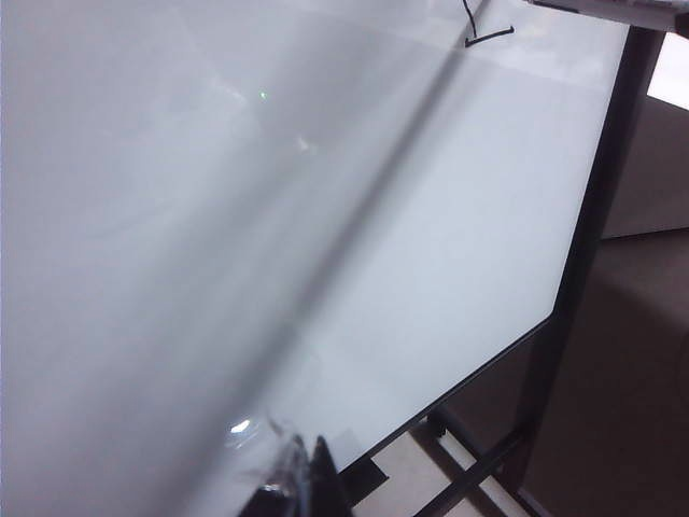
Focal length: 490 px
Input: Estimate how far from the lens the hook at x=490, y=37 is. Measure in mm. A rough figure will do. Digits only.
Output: 320
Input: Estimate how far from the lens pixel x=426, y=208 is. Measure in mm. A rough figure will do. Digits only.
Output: 375
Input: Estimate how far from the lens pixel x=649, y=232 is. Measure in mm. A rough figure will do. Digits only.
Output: 1707
